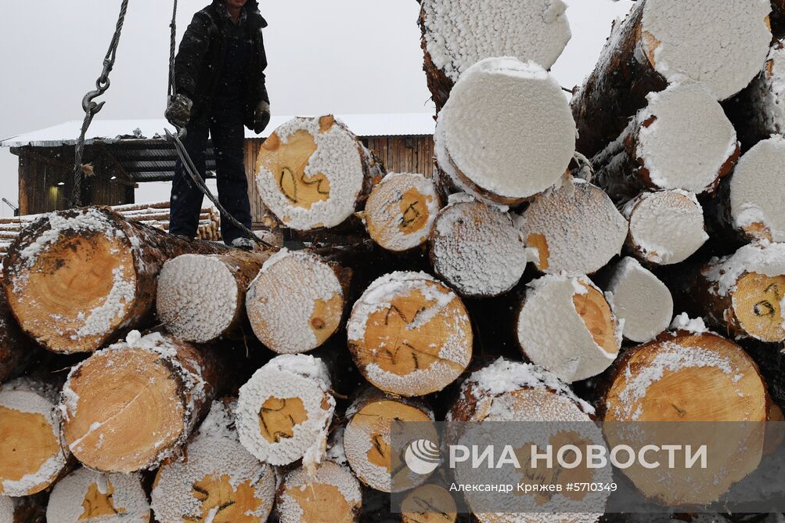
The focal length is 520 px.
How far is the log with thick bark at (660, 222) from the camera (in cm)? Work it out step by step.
Opposite edges: (627, 235), (708, 235)
True span ~ 26.8 cm
Apparent span = 708 - 627 = 81 px
Distance = focal length * true span / apparent span = 520 * 26.8 / 81 = 172.0 cm
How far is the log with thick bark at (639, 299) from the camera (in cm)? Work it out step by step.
Opposite edges: (623, 258), (656, 336)
True span ~ 27.8 cm
Apparent span = sqrt((656 - 623)**2 + (336 - 258)**2) = 85 px
Distance = focal length * true span / apparent span = 520 * 27.8 / 85 = 170.1 cm
